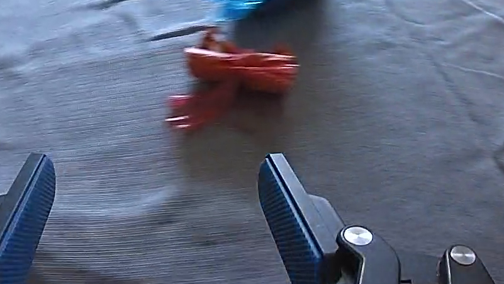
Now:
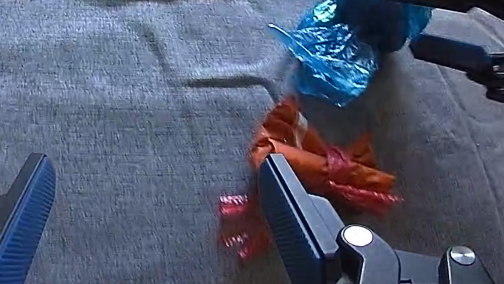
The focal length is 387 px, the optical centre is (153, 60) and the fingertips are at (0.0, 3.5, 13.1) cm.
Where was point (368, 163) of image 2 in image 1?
[277, 53]
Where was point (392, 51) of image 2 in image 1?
out of view
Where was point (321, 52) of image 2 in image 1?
out of view
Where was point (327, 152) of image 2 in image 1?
[236, 51]
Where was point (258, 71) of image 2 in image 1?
[203, 22]
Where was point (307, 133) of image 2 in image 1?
[223, 43]
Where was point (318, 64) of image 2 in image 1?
[226, 0]
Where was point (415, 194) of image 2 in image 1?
[343, 82]
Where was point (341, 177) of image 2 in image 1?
[244, 63]
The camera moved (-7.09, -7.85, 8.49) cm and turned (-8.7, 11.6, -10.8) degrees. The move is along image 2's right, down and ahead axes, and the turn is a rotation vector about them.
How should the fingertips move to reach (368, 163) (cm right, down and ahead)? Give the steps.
Same point in image 1: (277, 53)
Lens distortion: too large to triangulate
Depth by eye ≈ 16.8 cm
Right of the camera ≈ 10.8 cm
Down from the camera ≈ 5.2 cm
Offset = (right, down, depth) - fingertips = (10.8, 5.2, 16.8) - (0.0, 3.5, 13.1) = (10.8, 1.7, 3.7) cm
Is that point where the fingertips would close? no
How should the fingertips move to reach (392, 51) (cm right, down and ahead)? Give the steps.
Same point in image 1: out of view, so can't triangulate
Depth by eye ≈ 21.6 cm
Right of the camera ≈ 15.5 cm
Down from the camera ≈ -0.6 cm
Offset = (right, down, depth) - fingertips = (15.5, -0.6, 21.6) - (0.0, 3.5, 13.1) = (15.5, -4.1, 8.5) cm
Is that point where the fingertips would close? no
